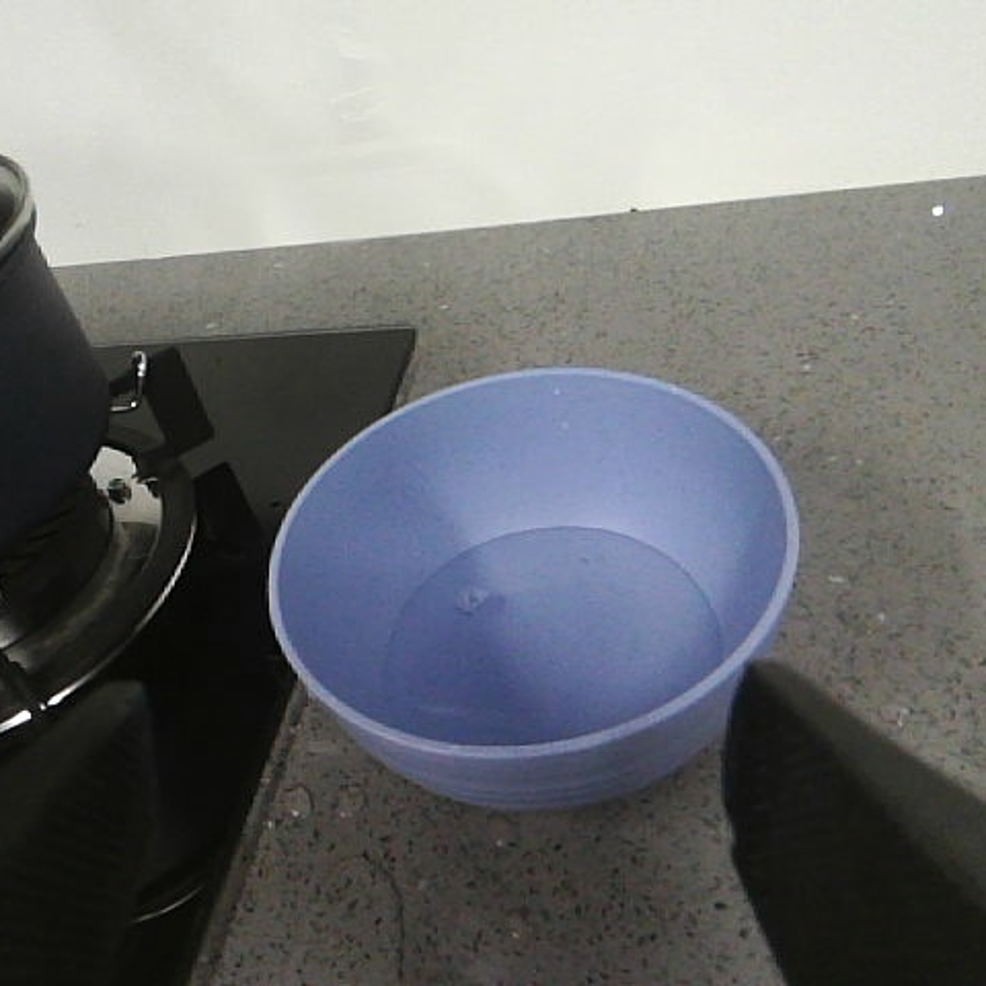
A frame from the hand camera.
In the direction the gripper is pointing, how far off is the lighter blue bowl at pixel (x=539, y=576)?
Around 214 mm
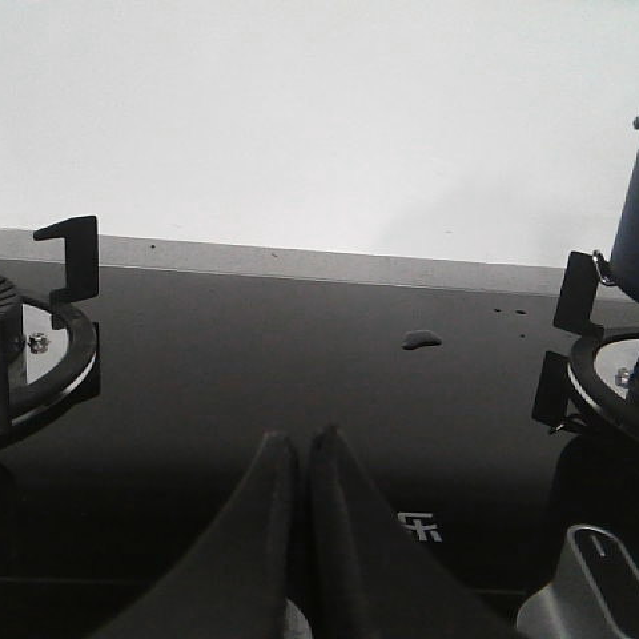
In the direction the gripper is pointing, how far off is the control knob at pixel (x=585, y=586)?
Around 39 mm
